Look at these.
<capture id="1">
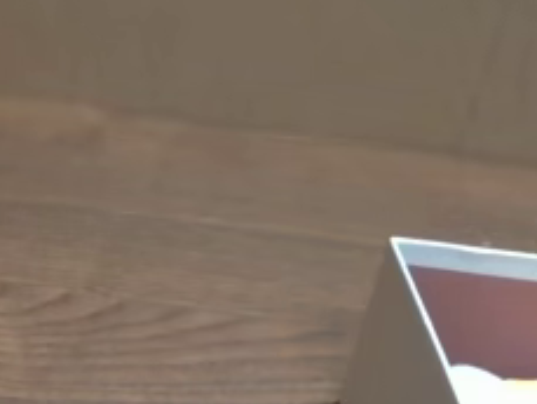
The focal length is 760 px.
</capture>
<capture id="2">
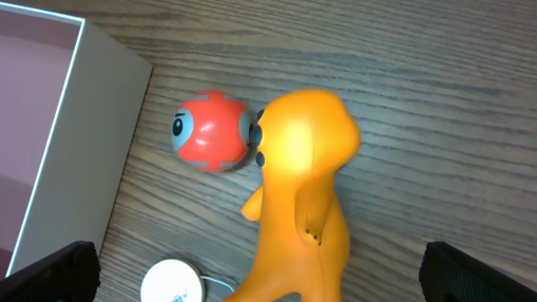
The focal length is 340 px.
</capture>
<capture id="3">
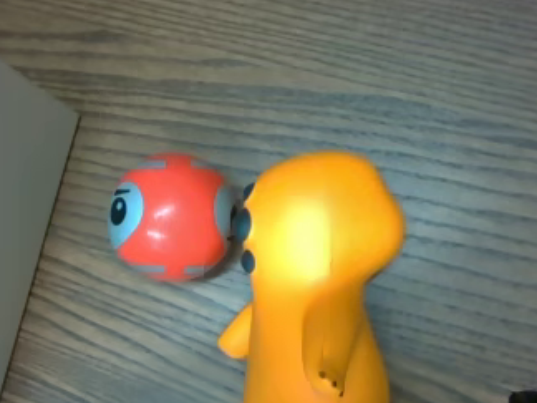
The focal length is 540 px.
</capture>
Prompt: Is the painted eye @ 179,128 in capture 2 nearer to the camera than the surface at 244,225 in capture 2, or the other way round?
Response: the painted eye @ 179,128 in capture 2

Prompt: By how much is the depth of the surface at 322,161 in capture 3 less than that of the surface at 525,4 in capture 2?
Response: 1.4 in

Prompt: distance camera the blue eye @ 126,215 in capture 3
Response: 8.9 in

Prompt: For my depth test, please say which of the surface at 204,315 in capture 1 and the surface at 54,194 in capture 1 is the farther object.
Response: the surface at 54,194 in capture 1

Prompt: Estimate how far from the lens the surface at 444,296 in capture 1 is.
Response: 13.1 in

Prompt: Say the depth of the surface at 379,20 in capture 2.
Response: 10.6 in

